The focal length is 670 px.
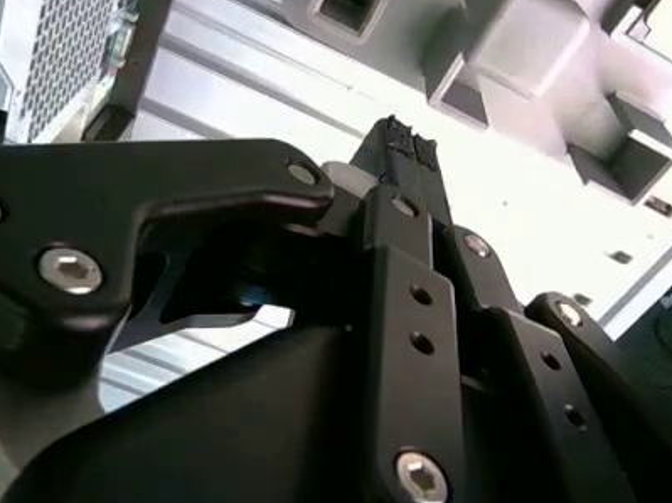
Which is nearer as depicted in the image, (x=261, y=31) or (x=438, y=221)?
(x=438, y=221)

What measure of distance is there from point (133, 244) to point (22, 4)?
0.451 ft

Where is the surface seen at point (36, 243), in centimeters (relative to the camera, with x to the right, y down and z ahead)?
(-3.4, -0.1, 7.6)

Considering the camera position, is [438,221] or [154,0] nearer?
[438,221]

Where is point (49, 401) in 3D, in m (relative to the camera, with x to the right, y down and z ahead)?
(-0.032, 0.017, 0.075)

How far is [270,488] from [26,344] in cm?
3.0

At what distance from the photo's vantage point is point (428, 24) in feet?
1.11

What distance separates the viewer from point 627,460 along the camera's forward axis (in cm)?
10.7

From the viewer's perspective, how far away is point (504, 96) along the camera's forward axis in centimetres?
35.3

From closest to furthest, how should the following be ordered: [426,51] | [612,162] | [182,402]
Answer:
[182,402] → [426,51] → [612,162]

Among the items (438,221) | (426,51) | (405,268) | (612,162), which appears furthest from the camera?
(612,162)

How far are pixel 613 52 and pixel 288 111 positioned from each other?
0.17 m

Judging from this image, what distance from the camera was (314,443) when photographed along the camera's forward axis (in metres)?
0.08

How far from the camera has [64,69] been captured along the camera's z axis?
25.7 cm

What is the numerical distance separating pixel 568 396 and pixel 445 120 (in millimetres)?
291

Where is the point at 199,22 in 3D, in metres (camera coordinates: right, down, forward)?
(-0.070, -0.117, 0.348)

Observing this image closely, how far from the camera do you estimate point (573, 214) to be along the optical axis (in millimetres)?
401

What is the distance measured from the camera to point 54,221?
81 mm

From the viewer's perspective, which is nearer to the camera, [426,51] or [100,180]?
[100,180]

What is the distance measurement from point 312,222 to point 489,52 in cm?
11.0

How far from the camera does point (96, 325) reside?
0.238ft

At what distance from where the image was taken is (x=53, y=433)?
72 mm

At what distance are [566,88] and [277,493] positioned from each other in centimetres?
32.6
